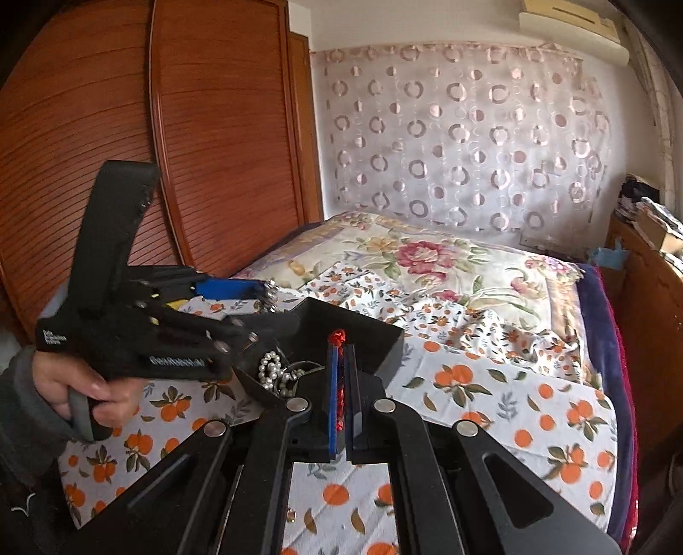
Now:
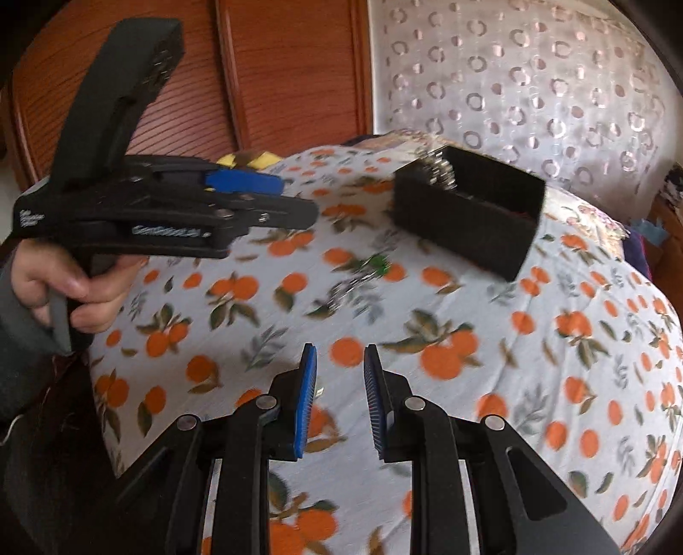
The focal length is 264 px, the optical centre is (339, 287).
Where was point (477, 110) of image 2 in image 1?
[420, 177]
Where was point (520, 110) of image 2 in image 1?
[462, 169]
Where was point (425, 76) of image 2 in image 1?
[367, 149]
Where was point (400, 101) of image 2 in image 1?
[345, 179]
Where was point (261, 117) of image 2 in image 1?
[198, 223]
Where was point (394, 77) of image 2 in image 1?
[338, 154]
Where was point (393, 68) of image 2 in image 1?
[337, 145]
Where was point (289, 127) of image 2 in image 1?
[227, 229]
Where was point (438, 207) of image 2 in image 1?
[265, 393]
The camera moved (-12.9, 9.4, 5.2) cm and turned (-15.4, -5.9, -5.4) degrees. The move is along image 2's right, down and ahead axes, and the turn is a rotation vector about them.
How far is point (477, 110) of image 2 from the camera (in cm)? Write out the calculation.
Match in image 1: (420, 177)
Lens distortion: too large to triangulate
Estimated depth ≈ 142.0 cm
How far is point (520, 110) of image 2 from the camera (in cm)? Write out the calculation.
Match in image 1: (462, 169)
Lens distortion: too large to triangulate
Estimated depth ≈ 119.7 cm
